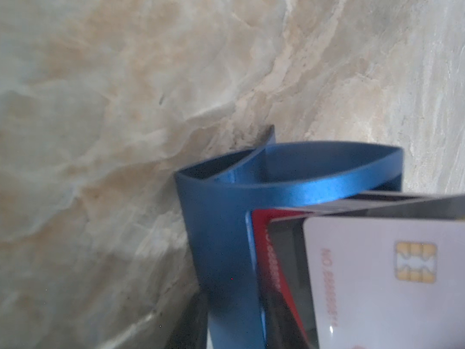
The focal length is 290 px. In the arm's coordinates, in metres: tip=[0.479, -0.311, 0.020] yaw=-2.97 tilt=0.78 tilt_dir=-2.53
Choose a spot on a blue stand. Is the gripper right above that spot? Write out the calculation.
Blue stand: pixel (219, 246)
Where the gripper would land: (232, 306)
Error right in the picture ≈ -0.010 m
Error up in the picture ≈ 0.025 m
Picture right, in the arm's axes = (cos(yaw), sin(yaw)) = (cos(-2.97), sin(-2.97)) = (-0.985, -0.171)
Picture up, in the arm's axes = (-sin(yaw), cos(yaw)) = (0.171, -0.985)
Move = error right · picture right + error up · picture up = -0.010 · (-0.985, -0.171) + 0.025 · (0.171, -0.985) = (0.014, -0.023) m
Goal = tip + move = (0.479, -0.311) + (0.014, -0.023) = (0.493, -0.334) m
Length of the move = √(0.014² + (-0.023)²) = 0.027 m
Lined up (within 0.02 m)? 0.027 ≥ 0.02, so no
